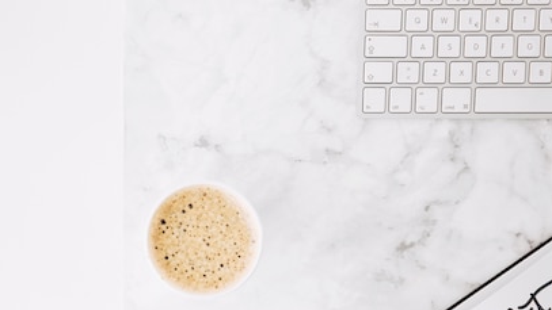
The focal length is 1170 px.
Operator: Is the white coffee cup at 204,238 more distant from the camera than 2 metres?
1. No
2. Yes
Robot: 1
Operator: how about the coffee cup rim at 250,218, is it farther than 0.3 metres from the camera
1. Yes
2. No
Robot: 1
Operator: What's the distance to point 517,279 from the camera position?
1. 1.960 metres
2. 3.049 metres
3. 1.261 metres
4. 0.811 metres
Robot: 4
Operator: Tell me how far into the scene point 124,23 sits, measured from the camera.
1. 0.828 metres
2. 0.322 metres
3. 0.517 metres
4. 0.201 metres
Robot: 1
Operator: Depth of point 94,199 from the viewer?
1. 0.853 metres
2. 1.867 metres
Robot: 1
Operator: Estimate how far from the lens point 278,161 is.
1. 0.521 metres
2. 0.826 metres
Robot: 2
